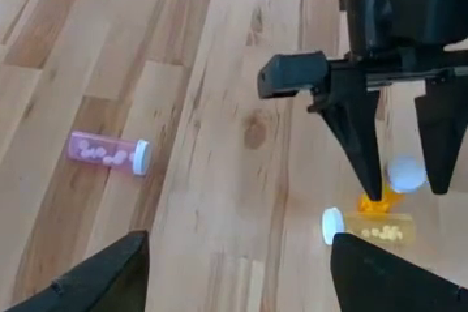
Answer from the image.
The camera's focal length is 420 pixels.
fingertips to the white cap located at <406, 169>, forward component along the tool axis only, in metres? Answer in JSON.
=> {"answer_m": 0.172}
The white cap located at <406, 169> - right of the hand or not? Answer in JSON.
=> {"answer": true}
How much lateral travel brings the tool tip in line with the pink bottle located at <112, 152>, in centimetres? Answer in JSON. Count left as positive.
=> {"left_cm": 9.0}
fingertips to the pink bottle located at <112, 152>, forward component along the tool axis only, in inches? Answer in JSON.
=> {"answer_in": 9.2}
